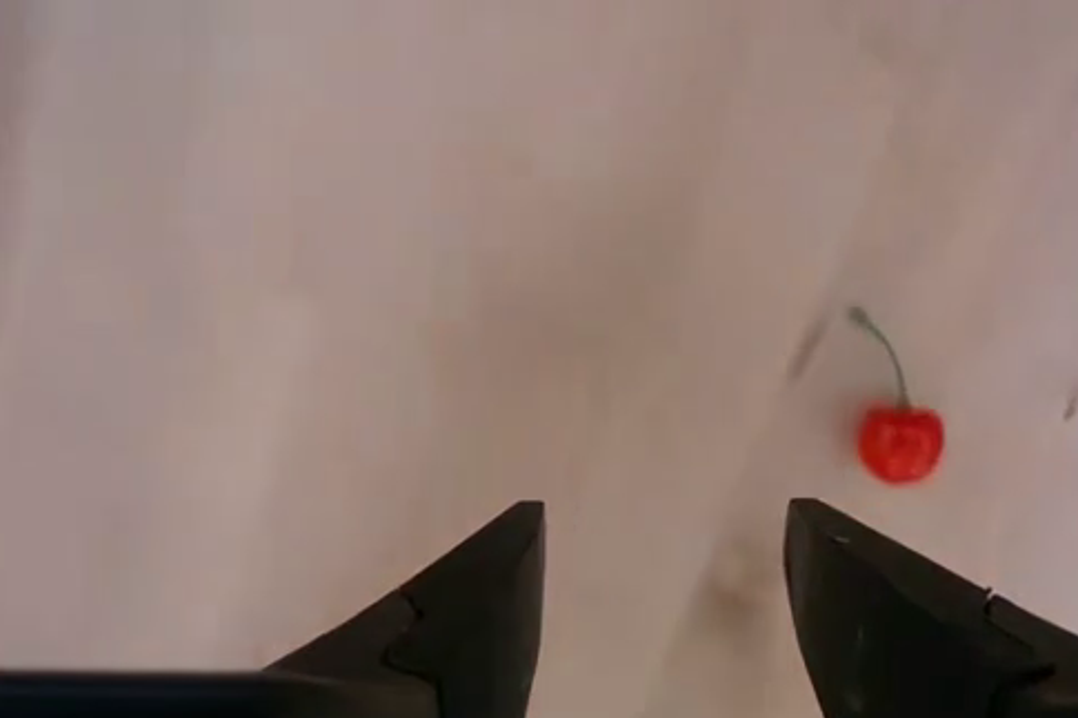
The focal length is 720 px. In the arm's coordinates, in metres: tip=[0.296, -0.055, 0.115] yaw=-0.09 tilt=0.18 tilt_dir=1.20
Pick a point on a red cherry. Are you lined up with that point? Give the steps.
Red cherry: pixel (901, 430)
Where the gripper would land: (593, 399)
Gap right in the image ≈ 0.093 m
Gap up in the image ≈ -0.007 m
Image right, in the arm's axes = (cos(yaw), sin(yaw)) = (cos(-0.09), sin(-0.09)) = (0.996, -0.090)
Image up, in the arm's axes = (-sin(yaw), cos(yaw)) = (0.090, 0.996)
Move = gap right × image right + gap up × image up = 0.093 × (0.996, -0.090) + (-0.007) × (0.090, 0.996) = (0.092, -0.015) m
New position = tip + move = (0.296, -0.055) + (0.092, -0.015) = (0.388, -0.070) m
Length of the move = √(0.092² + (-0.015)²) = 0.093 m
Lined up (within 0.02 m)? 0.093 ≥ 0.02, so no
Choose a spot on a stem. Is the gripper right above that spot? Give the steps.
Stem: pixel (863, 321)
Where the gripper would land: (593, 399)
Gap right in the image ≈ 0.085 m
Gap up in the image ≈ 0.026 m
Image right, in the arm's axes = (cos(yaw), sin(yaw)) = (cos(-0.09), sin(-0.09)) = (0.996, -0.090)
Image up, in the arm's axes = (-sin(yaw), cos(yaw)) = (0.090, 0.996)
Move = gap right × image right + gap up × image up = 0.085 × (0.996, -0.090) + 0.026 × (0.090, 0.996) = (0.087, 0.018) m
New position = tip + move = (0.296, -0.055) + (0.087, 0.018) = (0.383, -0.037) m
Length of the move = √(0.087² + 0.018²) = 0.089 m
Lined up (within 0.02 m)? 0.089 ≥ 0.02, so no
